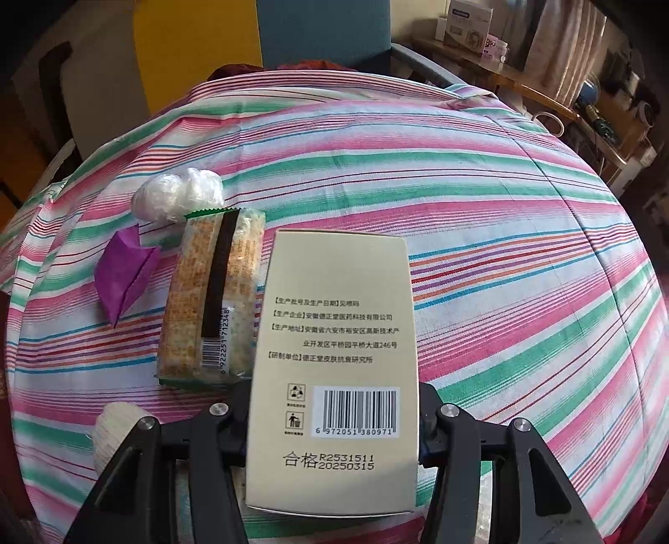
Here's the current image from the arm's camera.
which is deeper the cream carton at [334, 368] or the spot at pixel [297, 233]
The spot at pixel [297, 233]
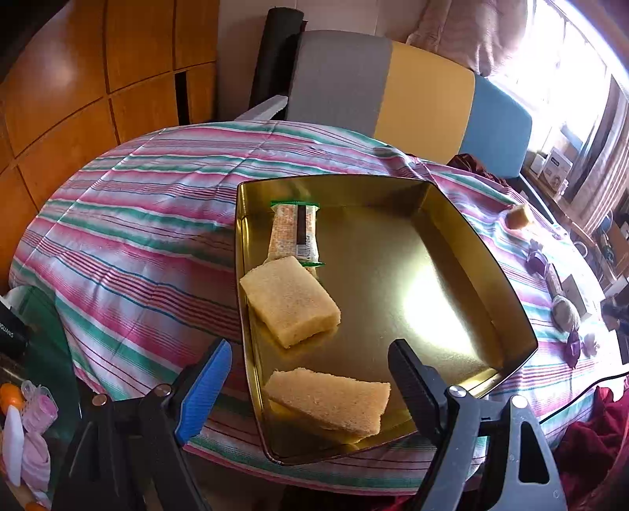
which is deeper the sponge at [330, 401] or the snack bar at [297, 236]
The snack bar
